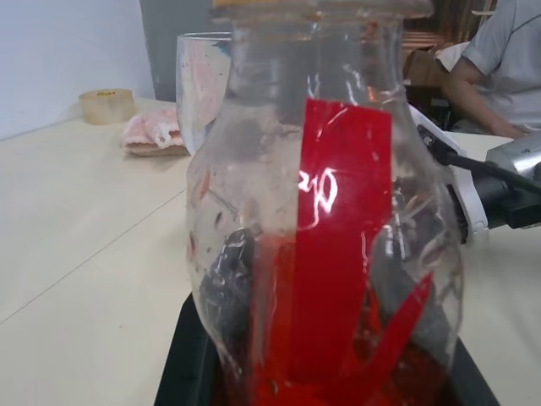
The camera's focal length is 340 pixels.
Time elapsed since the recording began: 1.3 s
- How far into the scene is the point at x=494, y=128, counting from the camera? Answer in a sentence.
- Seen from the camera, the point at x=494, y=128 lies at a depth of 90.2 centimeters.
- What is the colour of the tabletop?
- Off-white.
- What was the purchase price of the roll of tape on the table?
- The photo cannot tell this.
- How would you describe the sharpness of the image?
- Somewhat soft and blurry.
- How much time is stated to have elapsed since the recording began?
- The stated elapsed time is 1.3 s.
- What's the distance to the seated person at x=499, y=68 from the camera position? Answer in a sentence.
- The estimated depth of the seated person at x=499, y=68 from the camera is 89.7 centimeters.
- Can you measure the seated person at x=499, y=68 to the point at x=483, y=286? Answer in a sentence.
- The distance from the seated person at x=499, y=68 to the point at x=483, y=286 is 90.8 centimeters.
